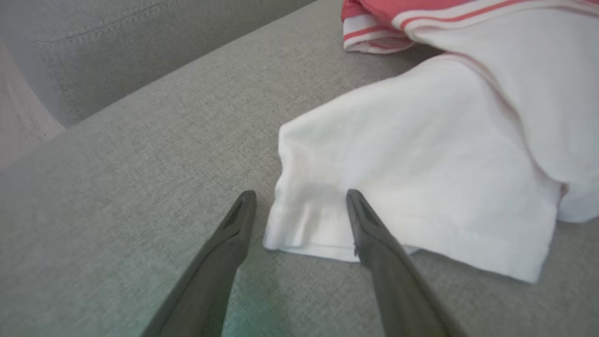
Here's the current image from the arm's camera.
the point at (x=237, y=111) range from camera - 0.140 metres
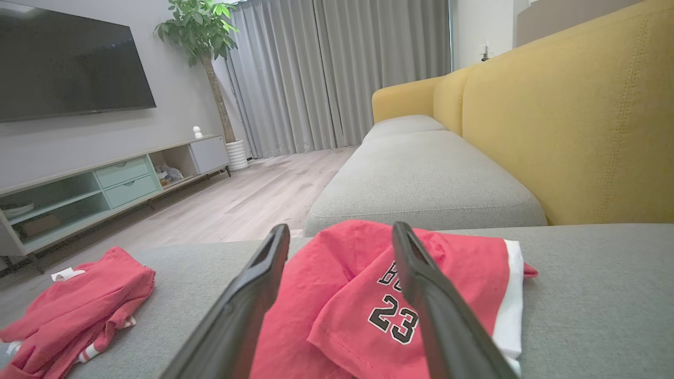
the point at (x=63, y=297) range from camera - 0.317 metres
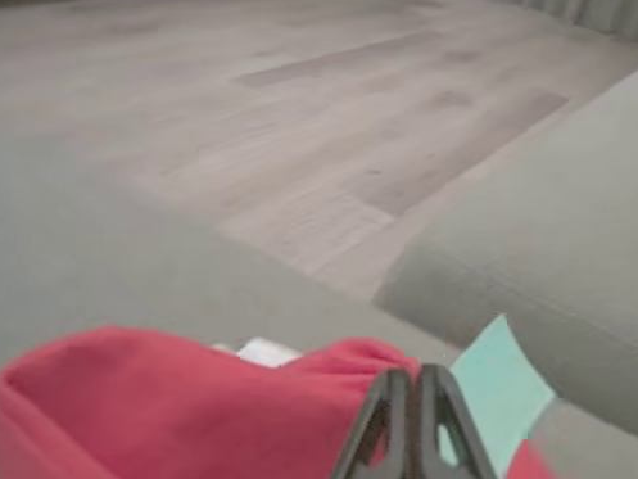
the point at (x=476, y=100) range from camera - 1.976 metres
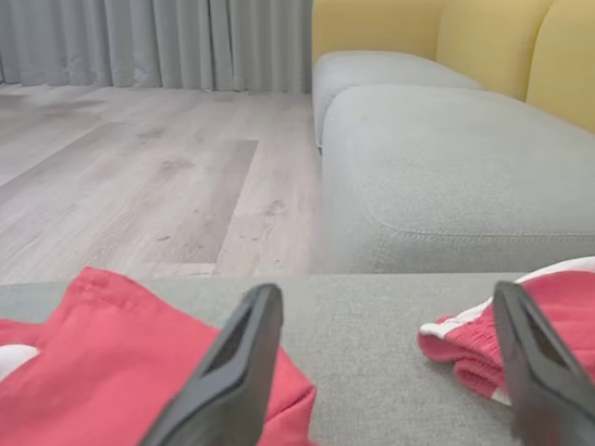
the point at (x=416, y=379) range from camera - 0.275 metres
